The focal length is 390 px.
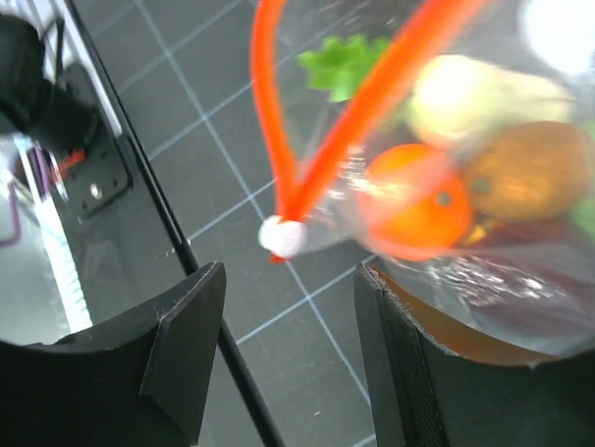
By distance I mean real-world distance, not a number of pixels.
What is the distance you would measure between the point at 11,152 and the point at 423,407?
53.5 cm

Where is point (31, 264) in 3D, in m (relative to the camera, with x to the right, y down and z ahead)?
(-0.274, 0.043, 0.391)

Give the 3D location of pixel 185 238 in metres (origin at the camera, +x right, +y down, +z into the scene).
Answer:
(-0.103, 0.013, 0.351)

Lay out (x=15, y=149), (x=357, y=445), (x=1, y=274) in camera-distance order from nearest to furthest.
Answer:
(x=357, y=445), (x=1, y=274), (x=15, y=149)

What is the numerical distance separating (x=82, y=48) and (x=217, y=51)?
18.9 centimetres

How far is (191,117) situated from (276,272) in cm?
18.5

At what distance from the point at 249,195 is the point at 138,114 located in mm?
170

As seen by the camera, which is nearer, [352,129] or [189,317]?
[189,317]

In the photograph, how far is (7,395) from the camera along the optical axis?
4.2 cm

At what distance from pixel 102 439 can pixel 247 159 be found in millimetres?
307

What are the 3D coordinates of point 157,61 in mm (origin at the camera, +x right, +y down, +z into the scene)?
(-154, -178, 421)

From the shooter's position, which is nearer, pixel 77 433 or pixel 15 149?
pixel 77 433

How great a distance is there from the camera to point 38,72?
1.077 ft

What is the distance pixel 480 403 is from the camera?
5.1 centimetres

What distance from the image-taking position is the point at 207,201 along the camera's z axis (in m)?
0.354

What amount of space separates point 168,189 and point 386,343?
0.316 meters

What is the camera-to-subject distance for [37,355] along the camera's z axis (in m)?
0.044

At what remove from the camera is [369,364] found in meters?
0.120

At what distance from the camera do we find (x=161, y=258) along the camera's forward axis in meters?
0.348

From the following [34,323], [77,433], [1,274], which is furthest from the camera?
[1,274]

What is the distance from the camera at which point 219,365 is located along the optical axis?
1.008 ft

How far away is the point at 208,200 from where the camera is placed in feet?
1.162

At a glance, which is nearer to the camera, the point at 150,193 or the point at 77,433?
the point at 77,433
